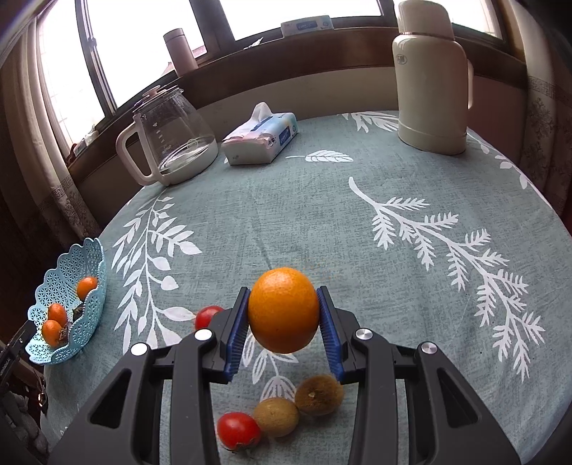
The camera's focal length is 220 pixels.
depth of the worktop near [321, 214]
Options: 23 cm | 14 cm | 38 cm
23 cm
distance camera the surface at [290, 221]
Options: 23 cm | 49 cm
23 cm
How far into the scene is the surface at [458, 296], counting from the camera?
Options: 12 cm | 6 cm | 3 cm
12 cm
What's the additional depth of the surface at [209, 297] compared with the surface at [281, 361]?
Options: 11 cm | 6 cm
6 cm
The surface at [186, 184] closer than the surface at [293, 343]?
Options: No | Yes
No
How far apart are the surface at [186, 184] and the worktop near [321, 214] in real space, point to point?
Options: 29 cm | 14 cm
29 cm
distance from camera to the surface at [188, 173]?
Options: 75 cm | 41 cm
41 cm
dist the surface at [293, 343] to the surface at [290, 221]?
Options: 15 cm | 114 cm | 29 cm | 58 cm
15 cm
